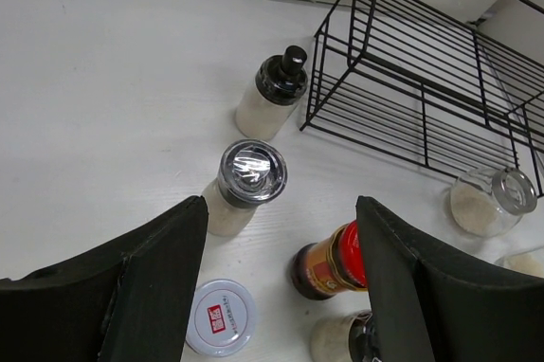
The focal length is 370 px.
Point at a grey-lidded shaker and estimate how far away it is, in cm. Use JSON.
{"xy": [251, 175], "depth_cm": 31.9}
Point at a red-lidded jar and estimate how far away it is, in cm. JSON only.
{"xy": [327, 268], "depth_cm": 35.5}
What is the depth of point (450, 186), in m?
0.606
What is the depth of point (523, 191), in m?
0.515
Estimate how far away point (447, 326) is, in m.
0.062
